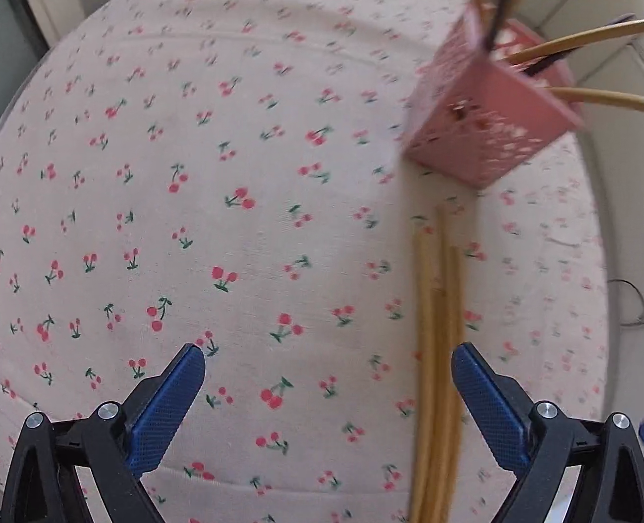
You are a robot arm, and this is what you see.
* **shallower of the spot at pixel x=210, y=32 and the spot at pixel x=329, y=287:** the spot at pixel x=329, y=287
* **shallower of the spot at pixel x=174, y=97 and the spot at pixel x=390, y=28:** the spot at pixel x=174, y=97
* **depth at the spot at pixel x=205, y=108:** 17.3 centimetres
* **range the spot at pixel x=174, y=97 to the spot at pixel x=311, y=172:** 11.4 centimetres
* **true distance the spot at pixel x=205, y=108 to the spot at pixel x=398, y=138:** 13.2 centimetres
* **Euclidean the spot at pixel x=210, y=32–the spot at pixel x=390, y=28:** 15.9 centimetres
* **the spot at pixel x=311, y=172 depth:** 17.6 centimetres
